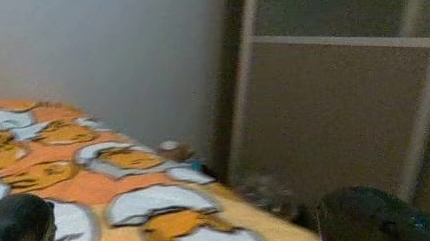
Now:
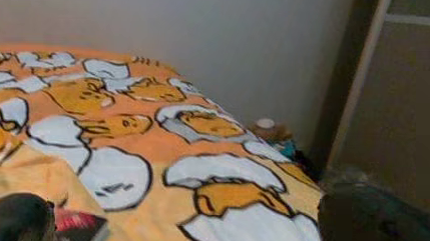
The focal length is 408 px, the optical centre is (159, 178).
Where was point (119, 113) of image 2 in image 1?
[38, 162]
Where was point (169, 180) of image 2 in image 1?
[114, 221]
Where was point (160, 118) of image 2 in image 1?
[80, 160]
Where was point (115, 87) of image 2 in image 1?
[24, 136]
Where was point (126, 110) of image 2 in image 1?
[44, 158]
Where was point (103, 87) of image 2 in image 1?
[12, 138]
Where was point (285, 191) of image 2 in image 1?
[218, 210]
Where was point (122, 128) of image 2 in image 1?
[47, 177]
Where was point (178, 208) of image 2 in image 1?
out of view
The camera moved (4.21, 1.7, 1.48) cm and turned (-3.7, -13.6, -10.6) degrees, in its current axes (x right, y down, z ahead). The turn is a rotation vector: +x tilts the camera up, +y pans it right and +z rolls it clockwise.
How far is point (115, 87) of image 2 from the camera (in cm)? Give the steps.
In image 1: (24, 136)
Lens distortion: small
With the camera's turn undone = (24, 136) rotated by (3.7, 13.6, 10.6) degrees = (136, 97)
Parallax in x = 136 - 115 = 21 px
Pixels from centre = 136 - 159 = -23 px
Depth = (focal length * move right - pixels from centre * move ahead) / parallax = (408 * 4.21 - (-23) * 1.48) / 21 = (1717.68 - (-34.04)) / 21 = 1751.72 / 21 = 83.4 cm
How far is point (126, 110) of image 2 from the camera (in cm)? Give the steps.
In image 1: (44, 158)
Lens distortion: small
With the camera's turn undone = (44, 158) rotated by (3.7, 13.6, 10.6) degrees = (151, 121)
Parallax in x = 151 - 126 = 25 px
Pixels from centre = 151 - 159 = -8 px
Depth = (focal length * move right - pixels from centre * move ahead) / parallax = (408 * 4.21 - (-8) * 1.48) / 25 = (1717.68 - (-11.84)) / 25 = 1729.52 / 25 = 69.2 cm
